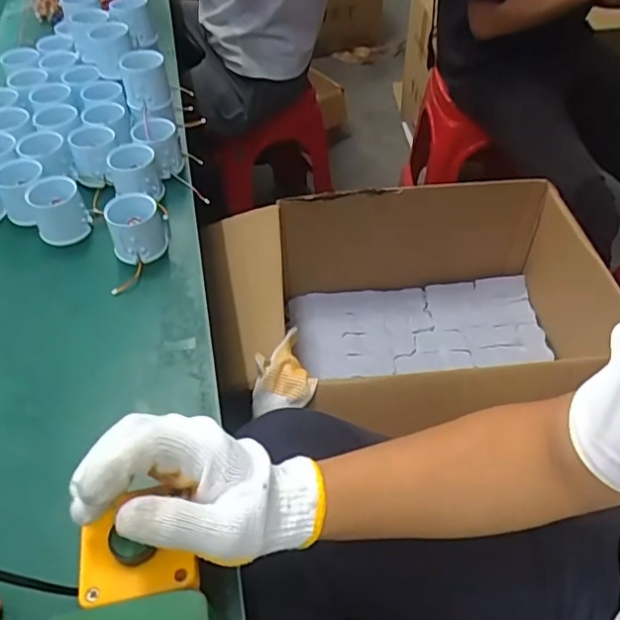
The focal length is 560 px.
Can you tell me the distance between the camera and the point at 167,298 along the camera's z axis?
0.555 meters

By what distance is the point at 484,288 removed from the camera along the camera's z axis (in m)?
1.334

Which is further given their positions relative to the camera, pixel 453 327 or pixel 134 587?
pixel 453 327

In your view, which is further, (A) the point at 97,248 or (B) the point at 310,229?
(B) the point at 310,229

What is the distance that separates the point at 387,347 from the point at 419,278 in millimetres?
208

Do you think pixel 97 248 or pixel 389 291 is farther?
pixel 389 291

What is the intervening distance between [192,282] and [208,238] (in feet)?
1.703

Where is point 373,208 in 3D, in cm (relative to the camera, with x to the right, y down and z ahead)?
(13.2, -21.0, 115.8)

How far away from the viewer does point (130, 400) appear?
1.542 ft

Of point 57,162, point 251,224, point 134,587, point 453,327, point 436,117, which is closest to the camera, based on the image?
point 134,587

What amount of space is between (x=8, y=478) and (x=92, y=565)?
134 mm

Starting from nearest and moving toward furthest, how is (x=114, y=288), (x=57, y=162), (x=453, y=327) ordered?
(x=114, y=288) → (x=57, y=162) → (x=453, y=327)

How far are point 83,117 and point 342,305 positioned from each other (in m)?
0.762

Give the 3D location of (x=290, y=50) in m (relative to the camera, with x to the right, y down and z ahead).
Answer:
(-0.044, -0.590, 1.272)

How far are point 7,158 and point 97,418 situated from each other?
354 millimetres

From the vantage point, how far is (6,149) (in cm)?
64.6

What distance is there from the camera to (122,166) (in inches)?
24.68

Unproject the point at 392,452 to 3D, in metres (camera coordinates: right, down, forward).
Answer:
(0.061, 0.106, 0.416)

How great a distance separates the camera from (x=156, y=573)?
33.1cm

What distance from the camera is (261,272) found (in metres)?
1.037

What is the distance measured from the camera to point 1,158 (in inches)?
25.10

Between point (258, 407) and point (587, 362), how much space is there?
1.639ft

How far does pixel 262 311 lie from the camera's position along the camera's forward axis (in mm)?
987
